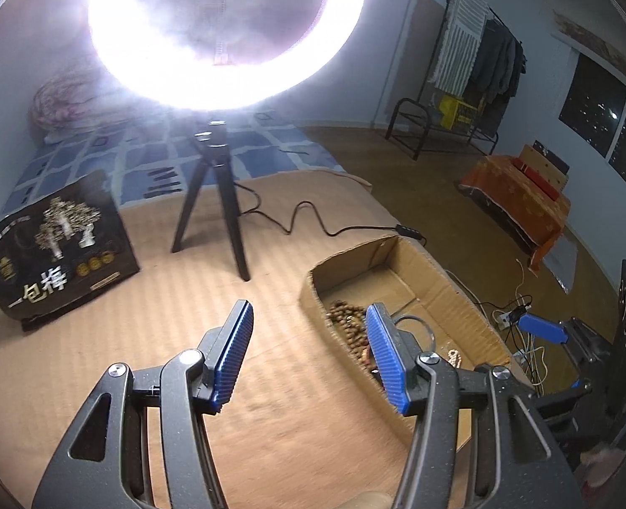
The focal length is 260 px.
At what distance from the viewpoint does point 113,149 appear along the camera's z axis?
20.97 inches

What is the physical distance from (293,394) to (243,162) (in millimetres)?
505

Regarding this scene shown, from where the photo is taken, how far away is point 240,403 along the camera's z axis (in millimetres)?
229

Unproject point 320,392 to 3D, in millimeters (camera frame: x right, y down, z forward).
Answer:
(9, 151, 254)

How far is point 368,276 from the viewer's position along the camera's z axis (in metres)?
0.37

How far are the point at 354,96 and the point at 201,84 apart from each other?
1851mm

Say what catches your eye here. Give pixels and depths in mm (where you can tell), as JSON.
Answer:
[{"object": "ring light", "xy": [227, 40]}, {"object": "cardboard box", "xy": [454, 308], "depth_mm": 315}, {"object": "clothes rack", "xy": [475, 82], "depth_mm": 1444}]

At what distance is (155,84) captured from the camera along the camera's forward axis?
0.521 ft

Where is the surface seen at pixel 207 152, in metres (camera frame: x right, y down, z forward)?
(-0.117, -0.112, 0.255)

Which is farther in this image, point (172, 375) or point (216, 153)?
point (216, 153)

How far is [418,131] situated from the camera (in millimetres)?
2139

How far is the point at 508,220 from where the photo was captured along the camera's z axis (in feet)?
4.08

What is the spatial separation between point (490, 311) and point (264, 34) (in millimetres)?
1055

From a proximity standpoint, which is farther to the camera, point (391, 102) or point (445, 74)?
point (391, 102)

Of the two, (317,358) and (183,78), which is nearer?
(183,78)

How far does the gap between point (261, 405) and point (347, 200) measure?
407mm

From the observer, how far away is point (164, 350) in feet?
0.81

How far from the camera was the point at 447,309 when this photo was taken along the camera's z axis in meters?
0.32
